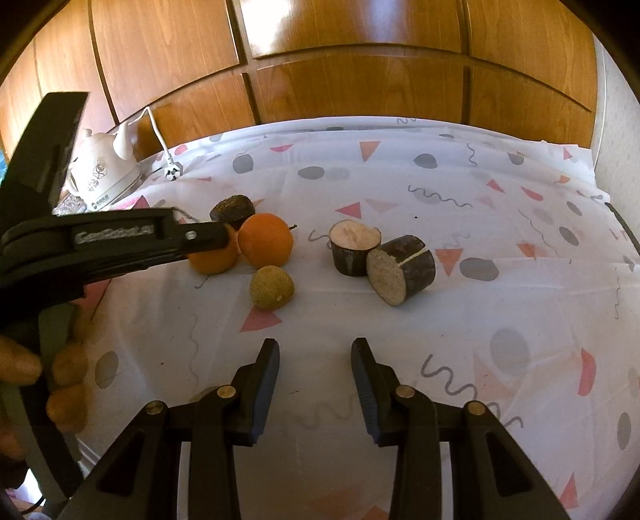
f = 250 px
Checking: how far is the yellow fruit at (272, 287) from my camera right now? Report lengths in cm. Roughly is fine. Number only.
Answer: 14
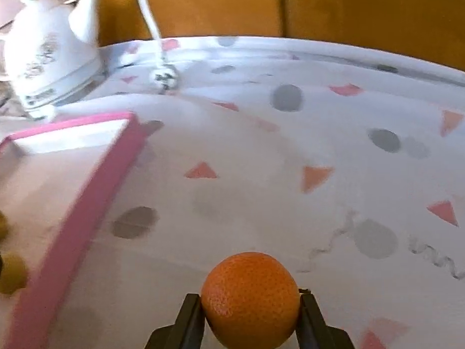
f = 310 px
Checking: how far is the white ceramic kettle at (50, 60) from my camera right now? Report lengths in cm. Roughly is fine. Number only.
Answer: 32
